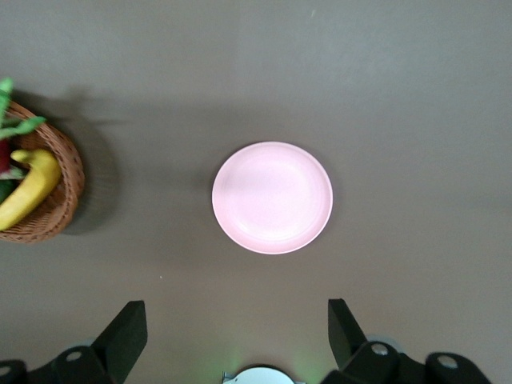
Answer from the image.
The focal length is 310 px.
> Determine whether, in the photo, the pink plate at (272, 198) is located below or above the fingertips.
Above
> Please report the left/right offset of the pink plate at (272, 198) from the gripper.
Right 3.9cm
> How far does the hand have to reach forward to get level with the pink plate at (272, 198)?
Roughly 36.3cm
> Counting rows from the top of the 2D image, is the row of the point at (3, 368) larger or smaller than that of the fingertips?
Larger
